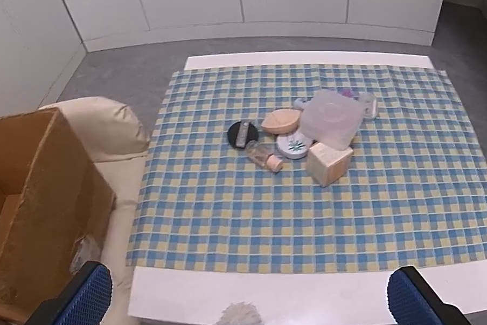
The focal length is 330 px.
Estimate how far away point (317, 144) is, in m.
0.464
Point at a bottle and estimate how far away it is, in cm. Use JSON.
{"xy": [259, 153], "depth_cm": 51.7}
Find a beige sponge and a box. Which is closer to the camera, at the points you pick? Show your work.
Beige sponge: at (325, 163), depth ≈ 44.8 cm
Box: at (35, 204), depth ≈ 33.9 cm
Comparison: 33.9 < 44.8
Answer: box
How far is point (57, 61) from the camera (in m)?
1.375
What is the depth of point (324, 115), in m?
0.460
